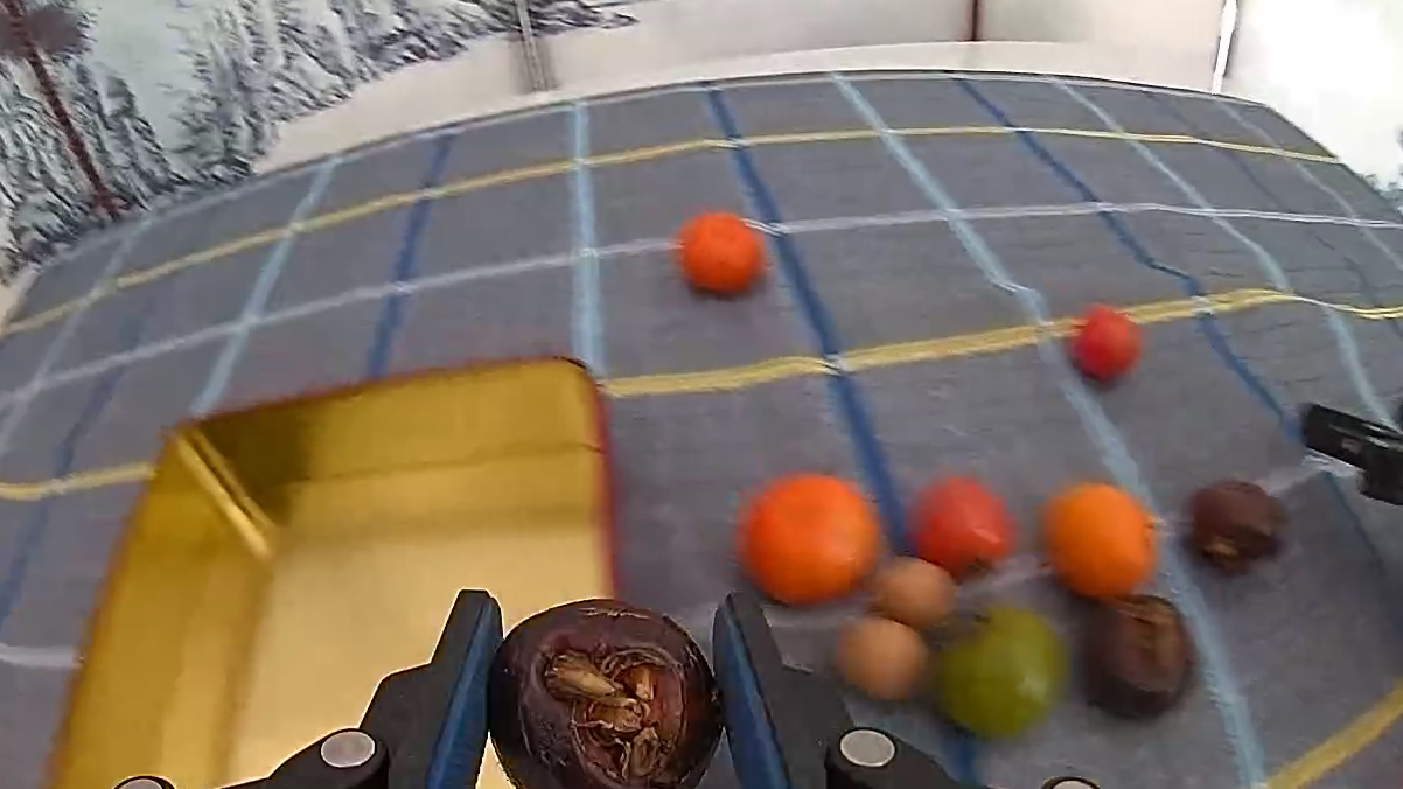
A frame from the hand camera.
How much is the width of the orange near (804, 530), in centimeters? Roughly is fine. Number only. 4
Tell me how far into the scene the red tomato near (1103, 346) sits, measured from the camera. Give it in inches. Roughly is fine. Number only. 10
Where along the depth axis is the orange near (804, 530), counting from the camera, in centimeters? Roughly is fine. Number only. 20
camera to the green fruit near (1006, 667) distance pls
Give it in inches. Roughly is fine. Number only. 6
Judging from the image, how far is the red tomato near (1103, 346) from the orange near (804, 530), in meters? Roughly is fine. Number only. 0.17
